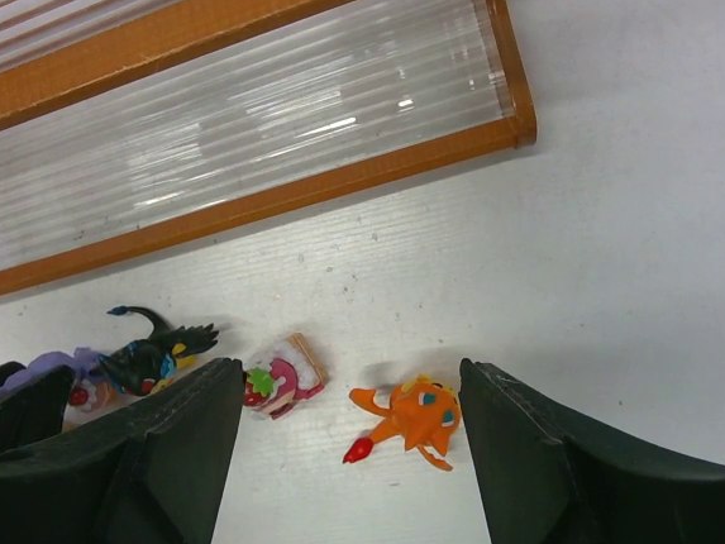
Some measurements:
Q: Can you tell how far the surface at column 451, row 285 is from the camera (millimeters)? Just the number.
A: 324
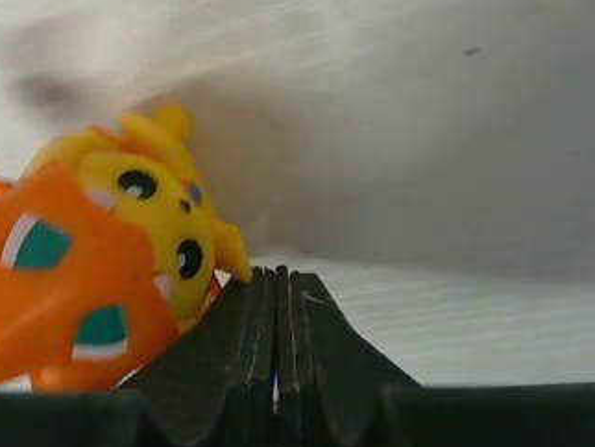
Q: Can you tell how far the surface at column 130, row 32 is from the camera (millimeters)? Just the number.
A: 140
